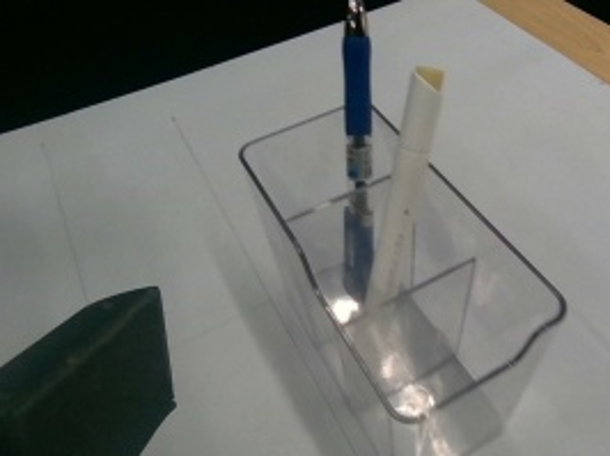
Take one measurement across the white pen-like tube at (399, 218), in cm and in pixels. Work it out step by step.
Actual span ≈ 9.3 cm
Endpoints: (383, 301), (430, 67)
Span in the image = √((430 − 383)² + (301 − 67)²) = 239 px
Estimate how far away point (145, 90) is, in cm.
40.9
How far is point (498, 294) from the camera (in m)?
0.181
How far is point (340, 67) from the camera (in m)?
0.412
